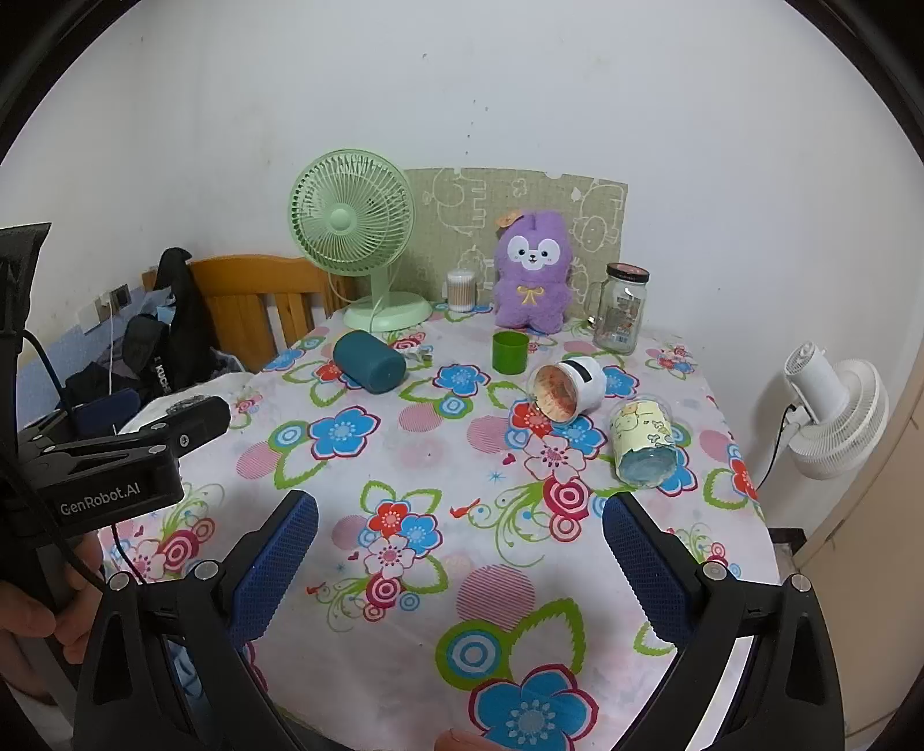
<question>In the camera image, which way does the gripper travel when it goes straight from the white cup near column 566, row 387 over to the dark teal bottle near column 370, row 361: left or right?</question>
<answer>left</answer>
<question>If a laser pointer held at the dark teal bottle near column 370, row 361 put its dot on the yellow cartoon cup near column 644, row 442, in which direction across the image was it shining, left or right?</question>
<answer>right</answer>
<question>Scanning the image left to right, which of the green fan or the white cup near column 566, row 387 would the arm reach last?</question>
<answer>the white cup</answer>
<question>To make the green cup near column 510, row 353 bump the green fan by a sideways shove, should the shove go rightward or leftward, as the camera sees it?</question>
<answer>leftward</answer>
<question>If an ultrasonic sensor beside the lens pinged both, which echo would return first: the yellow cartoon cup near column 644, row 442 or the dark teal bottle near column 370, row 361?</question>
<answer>the yellow cartoon cup</answer>
